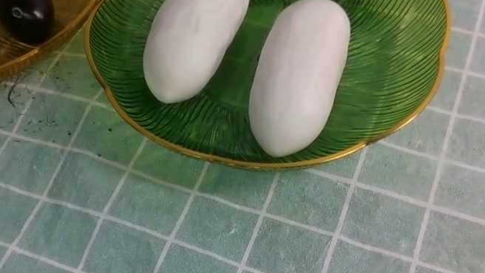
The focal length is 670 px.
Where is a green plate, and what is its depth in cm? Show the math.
Position in the image: (399, 12)
Edge pixels: (85, 40), (447, 40)
Size in the image = 447 − 85 = 362 px
Physical size ≈ 24.6 cm
Distance = focal length × physical size ÷ size in the image = 670 × 24.6 ÷ 362 = 45.5 cm
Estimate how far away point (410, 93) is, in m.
0.447
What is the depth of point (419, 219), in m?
0.418
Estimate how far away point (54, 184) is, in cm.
45.2
